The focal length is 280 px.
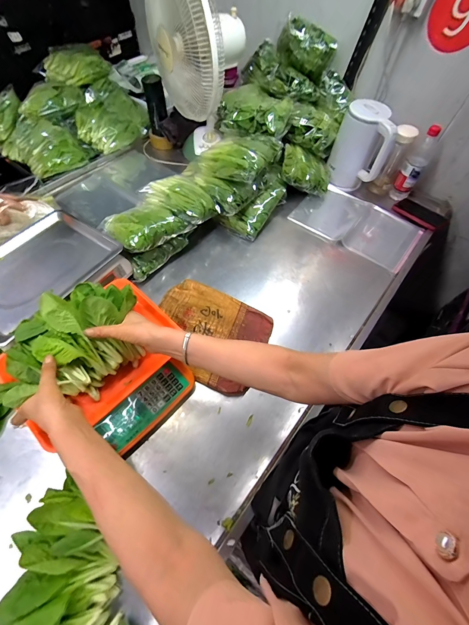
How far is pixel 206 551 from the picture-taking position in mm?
295

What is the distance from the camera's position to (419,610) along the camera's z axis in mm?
155

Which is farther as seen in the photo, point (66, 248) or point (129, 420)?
point (66, 248)

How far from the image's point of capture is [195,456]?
559 millimetres

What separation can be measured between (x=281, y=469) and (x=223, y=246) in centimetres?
65.1

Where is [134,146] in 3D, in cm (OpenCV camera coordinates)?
(-38.5, -63.8, 105.4)

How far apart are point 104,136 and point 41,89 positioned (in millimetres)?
245

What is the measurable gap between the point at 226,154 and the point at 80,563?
37.10 inches

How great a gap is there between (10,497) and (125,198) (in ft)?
2.77

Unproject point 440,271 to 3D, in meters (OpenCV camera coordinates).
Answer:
(0.812, -0.161, 1.085)

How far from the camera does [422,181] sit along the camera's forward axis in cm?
89.4

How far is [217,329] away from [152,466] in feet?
1.06

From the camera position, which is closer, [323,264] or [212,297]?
[212,297]

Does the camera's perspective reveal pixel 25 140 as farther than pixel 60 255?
Yes

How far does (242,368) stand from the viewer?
1.319ft

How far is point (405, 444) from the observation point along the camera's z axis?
0.22 meters

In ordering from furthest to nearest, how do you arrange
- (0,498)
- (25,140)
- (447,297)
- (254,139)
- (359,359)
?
1. (447,297)
2. (25,140)
3. (254,139)
4. (0,498)
5. (359,359)

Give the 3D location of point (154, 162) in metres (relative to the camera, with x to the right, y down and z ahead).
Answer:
(-0.301, -0.565, 1.036)

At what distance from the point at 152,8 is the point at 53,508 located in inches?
44.96

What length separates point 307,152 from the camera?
90.9 centimetres

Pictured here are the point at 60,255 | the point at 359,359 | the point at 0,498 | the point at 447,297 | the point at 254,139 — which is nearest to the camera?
the point at 359,359

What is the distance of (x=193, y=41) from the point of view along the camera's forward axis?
687mm

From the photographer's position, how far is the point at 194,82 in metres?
0.79
